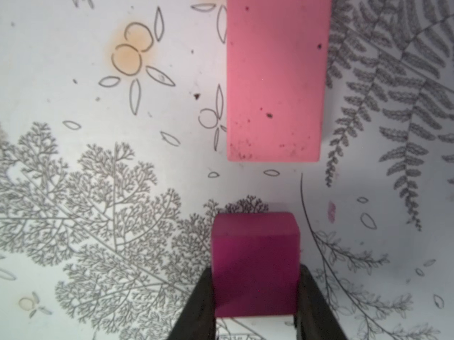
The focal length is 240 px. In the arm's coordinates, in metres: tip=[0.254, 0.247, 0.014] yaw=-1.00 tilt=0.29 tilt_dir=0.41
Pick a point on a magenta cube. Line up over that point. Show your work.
Magenta cube: at (255, 253)
Where the gripper would land: (254, 280)
Gap right in the picture ≈ -0.001 m
Gap up in the picture ≈ 0.019 m
Picture right, in the arm's axes = (cos(yaw), sin(yaw)) = (cos(-1.00), sin(-1.00)) = (0.540, -0.841)
Picture up, in the arm's axes = (-sin(yaw), cos(yaw)) = (0.841, 0.540)
Move = gap right × picture right + gap up × picture up = -0.001 × (0.540, -0.841) + 0.019 × (0.841, 0.540) = (0.015, 0.011) m
Target = tip + move = (0.254, 0.247) + (0.015, 0.011) = (0.269, 0.258) m
Length of the move = √(0.015² + 0.011²) = 0.019 m
Lined up to begin with (within 0.02 m)? 0.019 < 0.02, so yes
